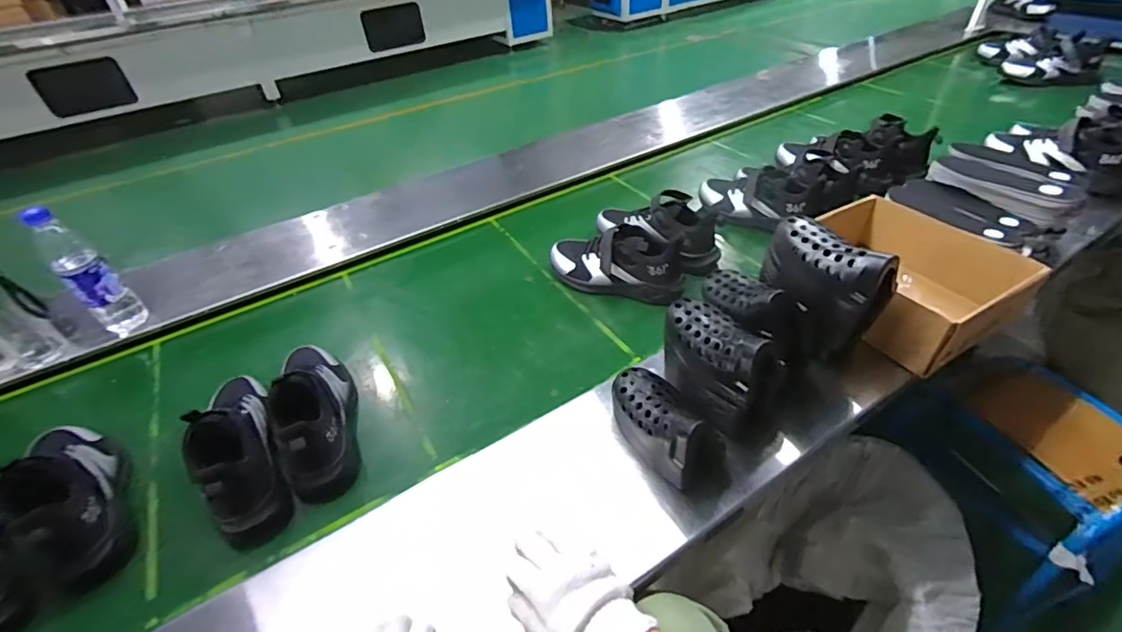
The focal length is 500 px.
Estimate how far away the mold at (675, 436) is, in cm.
59.6
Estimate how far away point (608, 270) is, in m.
0.843
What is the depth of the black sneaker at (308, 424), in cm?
67.9
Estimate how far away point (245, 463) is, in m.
0.587
